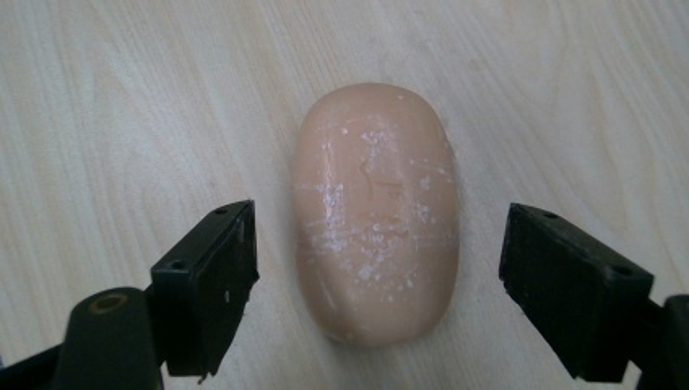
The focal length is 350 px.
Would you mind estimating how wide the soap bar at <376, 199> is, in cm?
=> Best guess: 5.5cm.
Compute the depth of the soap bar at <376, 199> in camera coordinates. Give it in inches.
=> The camera is 4.5in from the soap bar at <376, 199>.
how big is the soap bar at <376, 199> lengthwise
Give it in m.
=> I'd say 0.091m.
